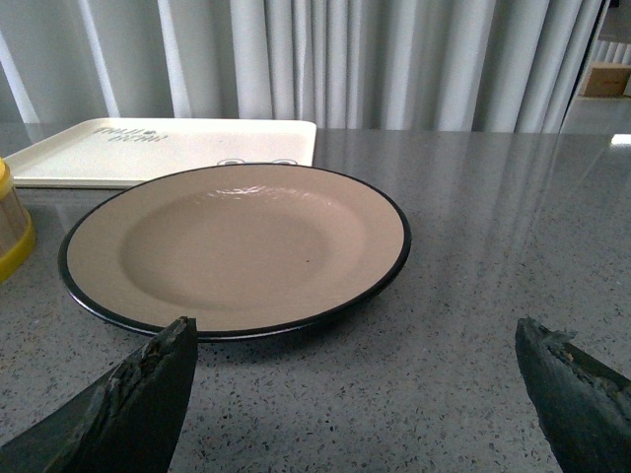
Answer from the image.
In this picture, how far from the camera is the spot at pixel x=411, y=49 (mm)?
~613 millimeters
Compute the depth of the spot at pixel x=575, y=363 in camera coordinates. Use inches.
~3.1 inches
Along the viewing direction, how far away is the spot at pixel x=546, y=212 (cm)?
~39.9 centimeters
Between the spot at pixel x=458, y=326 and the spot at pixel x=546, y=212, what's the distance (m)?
~0.223 meters
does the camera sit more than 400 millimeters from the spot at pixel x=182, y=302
no
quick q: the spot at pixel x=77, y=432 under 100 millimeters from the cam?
yes
